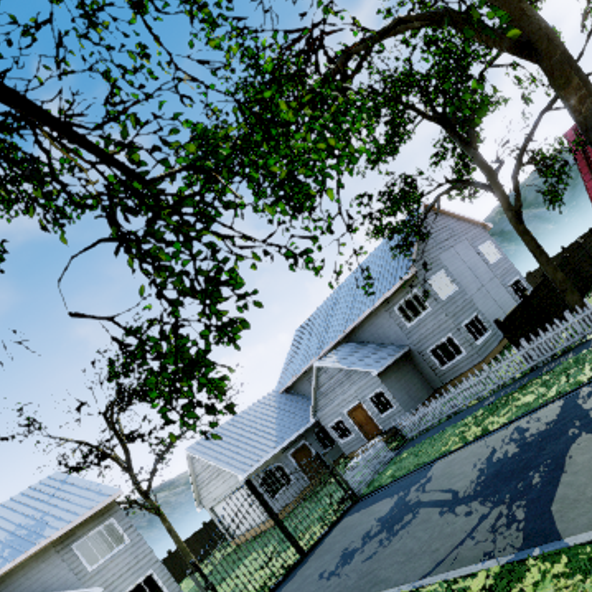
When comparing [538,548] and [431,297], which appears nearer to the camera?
[538,548]

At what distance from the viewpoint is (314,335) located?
1436 inches

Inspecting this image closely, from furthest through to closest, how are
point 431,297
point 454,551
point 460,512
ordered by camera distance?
point 431,297 → point 460,512 → point 454,551

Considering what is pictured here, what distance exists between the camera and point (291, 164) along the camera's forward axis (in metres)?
6.63

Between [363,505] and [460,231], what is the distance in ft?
63.6

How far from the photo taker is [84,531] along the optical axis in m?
24.5

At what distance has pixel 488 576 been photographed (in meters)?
7.97

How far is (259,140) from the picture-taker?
461 inches

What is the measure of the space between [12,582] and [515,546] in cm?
2183

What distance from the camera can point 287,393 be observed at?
121 ft

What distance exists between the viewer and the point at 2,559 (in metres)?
22.6

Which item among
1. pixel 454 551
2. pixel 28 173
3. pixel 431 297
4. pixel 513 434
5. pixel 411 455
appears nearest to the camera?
pixel 28 173

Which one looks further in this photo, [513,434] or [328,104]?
[513,434]

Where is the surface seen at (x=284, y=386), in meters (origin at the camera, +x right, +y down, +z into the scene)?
(-0.50, 6.31, 36.35)

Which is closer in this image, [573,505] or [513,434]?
[573,505]

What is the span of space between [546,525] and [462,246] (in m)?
25.1

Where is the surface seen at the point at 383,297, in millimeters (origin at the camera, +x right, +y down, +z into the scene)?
(4947, 138, 28351)

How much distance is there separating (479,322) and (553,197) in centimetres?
846

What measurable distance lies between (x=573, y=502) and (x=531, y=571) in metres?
1.79

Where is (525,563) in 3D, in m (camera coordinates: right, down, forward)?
(3.58, 4.15, 7.42)

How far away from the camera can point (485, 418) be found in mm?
16982

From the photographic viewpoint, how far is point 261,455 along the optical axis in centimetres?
3047

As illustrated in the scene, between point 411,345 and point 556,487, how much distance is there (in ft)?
65.5
